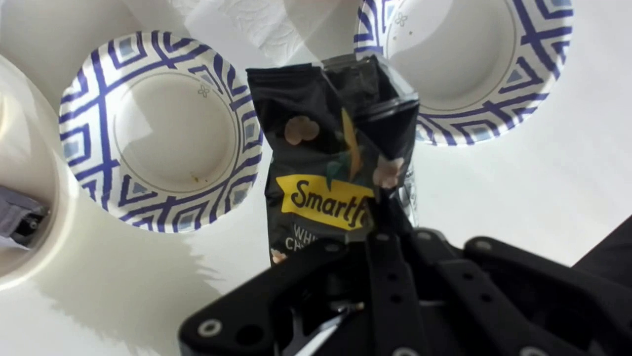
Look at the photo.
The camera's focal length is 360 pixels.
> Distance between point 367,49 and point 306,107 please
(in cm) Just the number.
12.7
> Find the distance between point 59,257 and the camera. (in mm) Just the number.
331
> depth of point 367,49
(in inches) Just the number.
10.0
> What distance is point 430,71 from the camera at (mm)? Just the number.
288
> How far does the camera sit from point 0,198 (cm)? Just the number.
30.0
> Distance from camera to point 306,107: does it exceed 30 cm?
no
